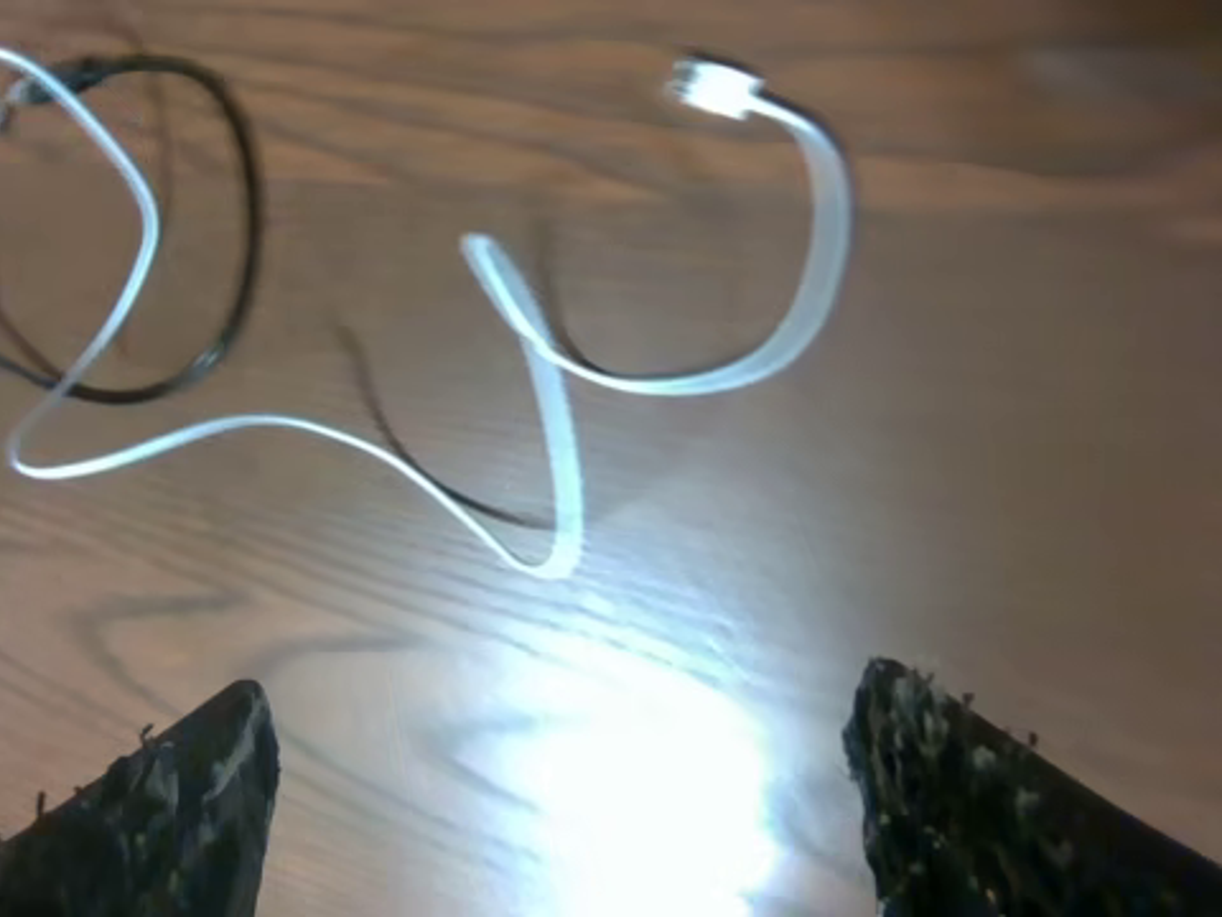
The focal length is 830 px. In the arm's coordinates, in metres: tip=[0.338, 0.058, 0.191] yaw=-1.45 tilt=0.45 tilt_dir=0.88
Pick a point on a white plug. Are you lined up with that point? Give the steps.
White plug: at (716, 87)
Going straight down, the gripper lands at: (732, 499)
Offset right in the picture ≈ -0.007 m
Offset up in the picture ≈ 0.136 m
Picture right, in the arm's axes = (cos(yaw), sin(yaw)) = (cos(-1.45), sin(-1.45)) = (0.121, -0.993)
Picture up, in the arm's axes = (-sin(yaw), cos(yaw)) = (0.993, 0.121)
Move = offset right * picture right + offset up * picture up = -0.007 * (0.121, -0.993) + 0.136 * (0.993, 0.121) = (0.134, 0.023) m
Target = tip + move = (0.338, 0.058) + (0.134, 0.023) = (0.472, 0.081) m
Length of the move = sqrt(0.134^2 + 0.023^2) = 0.136 m
Lined up (within 0.02 m)? 0.136 >= 0.02, so no
